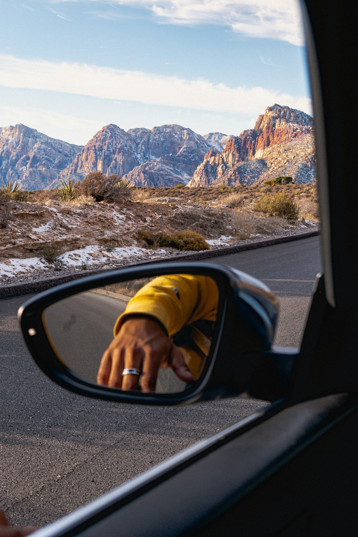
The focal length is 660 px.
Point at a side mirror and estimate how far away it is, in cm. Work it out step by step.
Pixel: (152, 332)
Opposite edges: (25, 338), (274, 327)
Apparent size = √((274 - 25)² + (338 - 327)²) = 249 px
True size ≈ 22.0 cm
Depth = focal length · true size / apparent size = 660 · 22.0 / 249 = 58.3 cm
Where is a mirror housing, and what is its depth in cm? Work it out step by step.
Pixel: (227, 337)
Opposite edges: (25, 340), (274, 329)
Apparent size = √((274 - 25)² + (340 - 329)²) = 249 px
True size ≈ 22.0 cm
Depth = focal length · true size / apparent size = 660 · 22.0 / 249 = 58.3 cm
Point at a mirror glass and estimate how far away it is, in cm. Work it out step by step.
Pixel: (137, 332)
Opposite edges: (50, 341), (213, 324)
Apparent size = √((213 - 50)² + (341 - 324)²) = 164 px
True size ≈ 14.5 cm
Depth = focal length · true size / apparent size = 660 · 14.5 / 164 = 58.4 cm
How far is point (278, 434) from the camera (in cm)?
59.2
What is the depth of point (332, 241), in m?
0.56
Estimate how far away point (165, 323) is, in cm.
56.3
